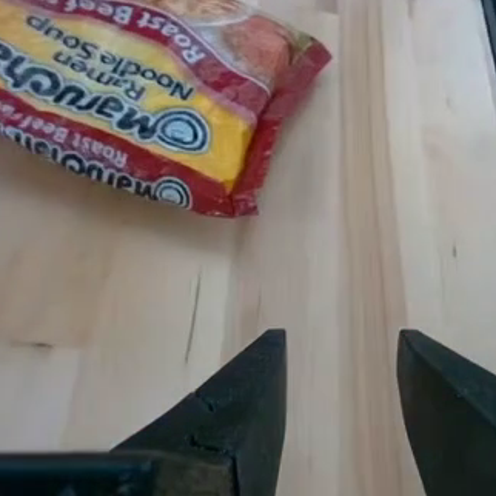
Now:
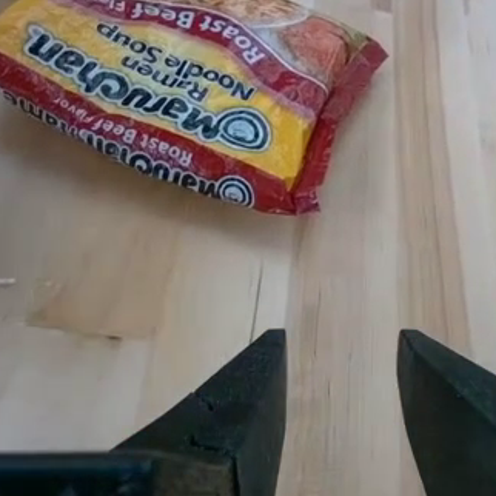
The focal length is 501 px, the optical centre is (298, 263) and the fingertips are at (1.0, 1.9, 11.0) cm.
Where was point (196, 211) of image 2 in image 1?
[131, 213]
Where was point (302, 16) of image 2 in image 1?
[245, 14]
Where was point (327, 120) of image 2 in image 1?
[268, 122]
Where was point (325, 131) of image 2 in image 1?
[266, 133]
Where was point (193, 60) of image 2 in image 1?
[130, 58]
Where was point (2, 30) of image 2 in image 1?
out of view
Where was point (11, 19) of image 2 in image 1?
out of view
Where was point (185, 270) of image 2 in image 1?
[120, 274]
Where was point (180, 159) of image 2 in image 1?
[115, 160]
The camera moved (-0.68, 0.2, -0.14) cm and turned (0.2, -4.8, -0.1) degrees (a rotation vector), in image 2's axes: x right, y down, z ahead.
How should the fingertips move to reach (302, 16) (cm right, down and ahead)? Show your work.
Match in image 1: (245, 14)
Lens distortion: small, but the parallax is too slight for a reliable depth
Depth by eye ≈ 22.5 cm
Right of the camera = (x - centre x) · depth / focal length = (302 - 298) · 22.5 / 501 = 0.2 cm
Down from the camera = (y - centre y) · depth / focal length = (16 - 263) · 22.5 / 501 = -11.1 cm
Offset = (right, down, depth) - fingertips = (0.2, -11.1, 22.5) - (1.0, 1.9, 11.0) = (-0.8, -13.0, 11.5) cm
Between the fingers? no
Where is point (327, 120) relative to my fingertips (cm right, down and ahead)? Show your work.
Match in image 1: (268, 122)
Lens distortion: small
Corrected for the turn = (268, 122) rotated by (-0.2, 4.8, 0.1) degrees = (310, 124)
Parallax in x = 310 - 327 = -17 px
Pixels from centre = 310 - 298 = 12 px
Depth = (focal length · move right - pixels from centre · move ahead) / parallax = (501 · (-0.68) - 12 · (-0.14)) / (-17) = (-340.68 - (-1.68)) / (-17) = -339 / (-17) = 19.9 cm
Right of the camera = (x - centre x) · depth / focal length = (327 - 298) · 19.9 / 501 = 1.2 cm
Down from the camera = (y - centre y) · depth / focal length = (120 - 263) · 19.9 / 501 = -5.7 cm
Offset = (right, down, depth) - fingertips = (1.2, -5.7, 19.9) - (1.0, 1.9, 11.0) = (0.2, -7.6, 8.9) cm
Between the fingers? no
